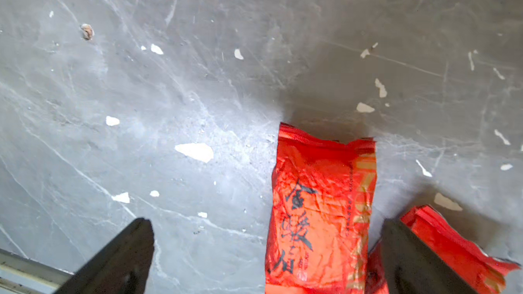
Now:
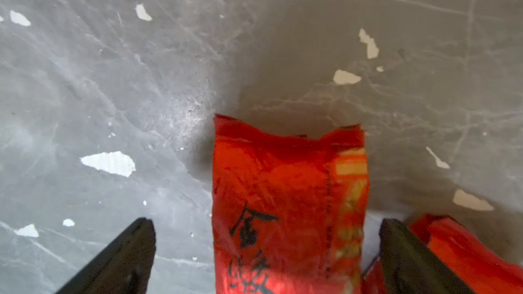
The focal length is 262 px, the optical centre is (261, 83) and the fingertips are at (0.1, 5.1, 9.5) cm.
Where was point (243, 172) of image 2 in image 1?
[295, 160]
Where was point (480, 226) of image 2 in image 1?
[452, 220]
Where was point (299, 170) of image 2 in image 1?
[332, 163]
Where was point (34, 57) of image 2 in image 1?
[160, 74]
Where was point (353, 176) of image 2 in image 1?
[367, 170]
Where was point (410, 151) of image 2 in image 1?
[405, 162]
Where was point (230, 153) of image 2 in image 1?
[287, 148]
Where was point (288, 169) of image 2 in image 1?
[325, 161]
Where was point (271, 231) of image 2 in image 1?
[312, 200]
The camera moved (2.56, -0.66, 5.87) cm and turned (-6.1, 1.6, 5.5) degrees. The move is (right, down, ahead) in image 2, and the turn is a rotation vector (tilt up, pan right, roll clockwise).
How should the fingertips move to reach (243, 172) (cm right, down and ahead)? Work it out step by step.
Same point in image 1: (295, 160)
Lens distortion: small
With the camera's turn undone = (295, 160) rotated by (6.1, -1.6, -5.5) degrees = (293, 127)
Disparity in x = 293 - 243 = 50 px
Pixels from centre = 293 - 261 = 32 px
Depth = (focal length × move right - pixels from centre × move ahead) / disparity = (262 × 2.56 - 32 × 5.87) / 50 = (670.72 - 187.84) / 50 = 482.88 / 50 = 9.7 cm
Right of the camera ≈ -0.7 cm
Down from the camera ≈ 3.1 cm
From the fingertips = (right, down, depth) - fingertips = (-0.7, 3.1, 9.7) - (0.1, 5.1, 9.5) = (-0.8, -2.0, 0.2) cm
Between the fingers? maybe
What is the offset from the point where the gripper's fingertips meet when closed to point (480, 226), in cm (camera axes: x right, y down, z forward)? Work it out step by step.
Same point in image 1: (452, 220)
Lens distortion: small
With the camera's turn undone = (452, 220) rotated by (6.1, -1.6, -5.5) degrees = (443, 167)
Disparity in y = 167 - 226 = -59 px
Pixels from centre = 167 - 83 = 84 px
Depth = (focal length × move down - pixels from centre × move ahead) / disparity = (262 × (-0.66) - 84 × 5.87) / (-59) = (-172.92 - 493.08) / (-59) = -666 / (-59) = 11.3 cm
Right of the camera ≈ 9.5 cm
Down from the camera ≈ 5.8 cm
From the fingertips = (right, down, depth) - fingertips = (9.5, 5.8, 11.3) - (0.1, 5.1, 9.5) = (9.4, 0.7, 1.8) cm
Between the fingers? no
